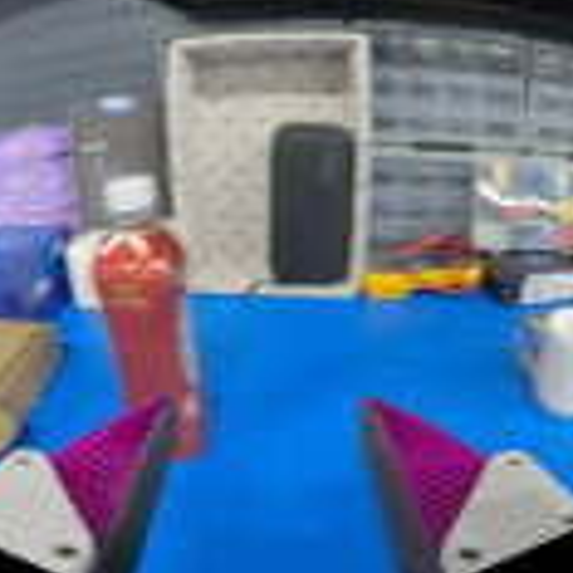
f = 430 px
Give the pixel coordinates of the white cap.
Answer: (129, 193)
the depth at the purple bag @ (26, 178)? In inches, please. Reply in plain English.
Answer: Roughly 22.4 inches.
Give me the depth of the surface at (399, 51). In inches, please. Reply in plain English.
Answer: That's 20.8 inches.
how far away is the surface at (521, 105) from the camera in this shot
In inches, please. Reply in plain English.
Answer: Roughly 21.4 inches from the viewpoint.
